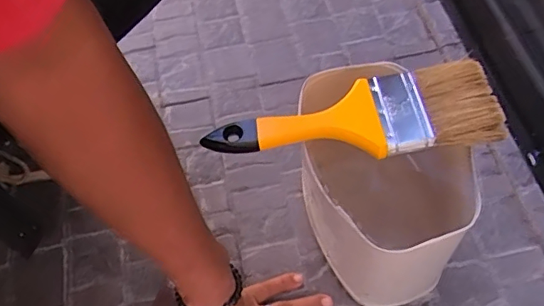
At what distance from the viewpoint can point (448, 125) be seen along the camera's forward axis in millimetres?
399

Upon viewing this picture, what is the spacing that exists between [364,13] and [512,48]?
209 mm

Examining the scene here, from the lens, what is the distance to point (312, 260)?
0.54 m

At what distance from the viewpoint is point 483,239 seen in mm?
541

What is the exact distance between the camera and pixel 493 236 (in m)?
0.54

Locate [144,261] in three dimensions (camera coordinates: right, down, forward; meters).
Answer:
(-0.136, 0.117, 0.556)

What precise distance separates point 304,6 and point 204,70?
178 millimetres

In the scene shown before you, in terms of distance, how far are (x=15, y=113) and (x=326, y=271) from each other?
0.34 m

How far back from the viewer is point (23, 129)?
300 millimetres

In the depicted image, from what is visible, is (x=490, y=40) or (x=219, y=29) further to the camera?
(x=219, y=29)

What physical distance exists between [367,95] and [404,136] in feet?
0.15

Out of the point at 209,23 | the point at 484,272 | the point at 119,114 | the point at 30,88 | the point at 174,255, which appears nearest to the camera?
the point at 30,88

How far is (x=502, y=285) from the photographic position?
1.707ft

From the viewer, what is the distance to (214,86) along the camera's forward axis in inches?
26.70

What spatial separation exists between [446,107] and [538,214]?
233mm

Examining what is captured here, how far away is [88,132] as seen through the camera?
30.8 centimetres

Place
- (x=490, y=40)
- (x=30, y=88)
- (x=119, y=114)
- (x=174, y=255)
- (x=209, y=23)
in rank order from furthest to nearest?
(x=209, y=23) > (x=490, y=40) > (x=174, y=255) > (x=119, y=114) > (x=30, y=88)

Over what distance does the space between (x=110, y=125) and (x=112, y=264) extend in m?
0.28

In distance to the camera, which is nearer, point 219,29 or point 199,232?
point 199,232

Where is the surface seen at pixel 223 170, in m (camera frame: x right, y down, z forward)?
(-0.056, 0.020, 0.606)

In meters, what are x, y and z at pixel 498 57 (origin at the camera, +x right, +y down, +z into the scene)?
(0.267, -0.113, 0.612)

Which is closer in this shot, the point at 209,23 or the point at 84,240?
the point at 84,240

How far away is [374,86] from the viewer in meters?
0.42
